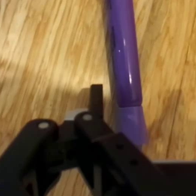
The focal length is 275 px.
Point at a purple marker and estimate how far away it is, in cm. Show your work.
Pixel: (125, 45)
Opposite edges: (110, 57), (137, 54)
Size in the image = sqrt((137 - 110)**2 + (57 - 54)**2) = 27 px
Actual size ~ 1.8 cm
Distance from the camera = focal length * actual size / size in the image = 275 * 1.8 / 27 = 18.3 cm
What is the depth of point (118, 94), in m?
0.18
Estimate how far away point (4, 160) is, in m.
0.10
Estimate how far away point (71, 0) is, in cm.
18.6
